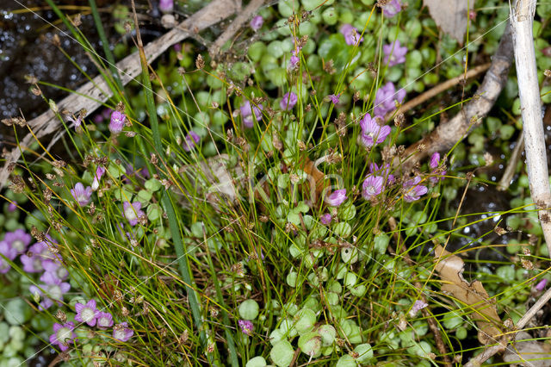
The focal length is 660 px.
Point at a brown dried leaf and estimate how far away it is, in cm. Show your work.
Pixel: (468, 294)
Opposite edges: (436, 247), (497, 334)
Size in the image = sqrt((497 - 436)^2 + (334 - 247)^2) = 106 px
True size ≈ 4.7 cm
Distance from the camera = focal length * true size / size in the image = 660 * 4.7 / 106 = 29.3 cm
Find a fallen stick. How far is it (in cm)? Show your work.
Pixel: (467, 110)
Opposite edges: (409, 171), (512, 45)
Size in the image = sqrt((512 - 409)^2 + (171 - 45)^2) = 163 px
True size ≈ 7.8 cm
Distance from the camera = focal length * true size / size in the image = 660 * 7.8 / 163 = 31.6 cm
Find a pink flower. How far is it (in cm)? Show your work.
Pixel: (50, 291)
Opposite edges: (35, 295), (67, 283)
Size in the image = sqrt((67 - 35)^2 + (295 - 283)^2) = 34 px
True size ≈ 1.6 cm
Distance from the camera = focal length * true size / size in the image = 660 * 1.6 / 34 = 31.1 cm
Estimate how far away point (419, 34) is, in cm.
33.9
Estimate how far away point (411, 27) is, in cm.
33.6
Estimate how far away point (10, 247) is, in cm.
33.1
